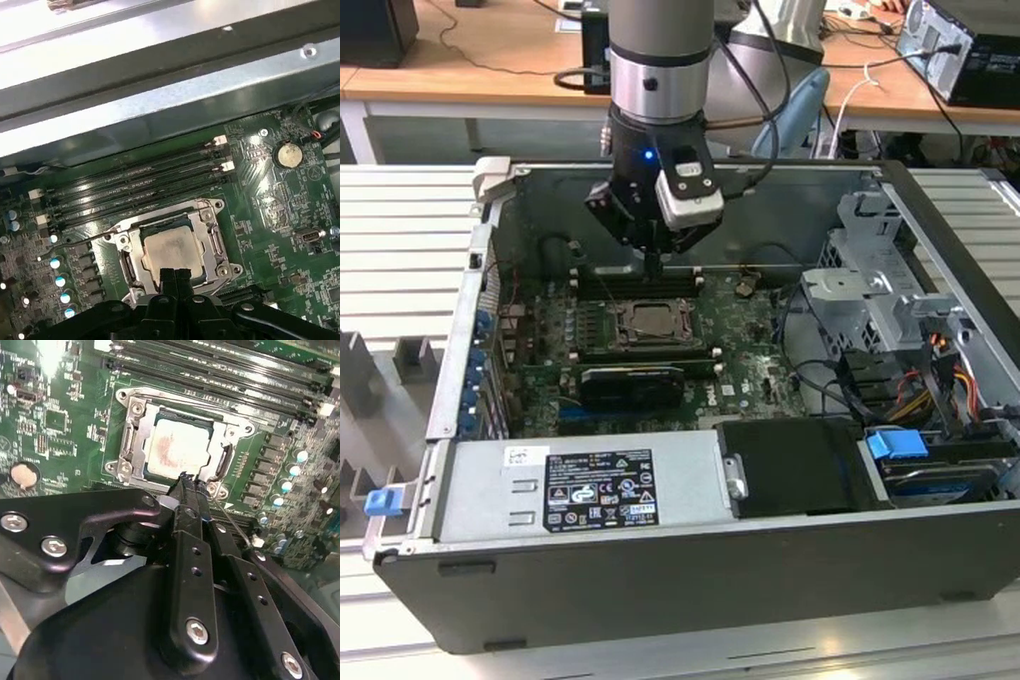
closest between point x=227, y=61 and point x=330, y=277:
Point x=227, y=61
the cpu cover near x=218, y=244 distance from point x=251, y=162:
2.8 inches
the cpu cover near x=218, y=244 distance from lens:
8.8 inches
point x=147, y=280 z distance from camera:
8.7 inches
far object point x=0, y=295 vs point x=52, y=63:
Point x=52, y=63
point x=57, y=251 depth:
8.8 inches
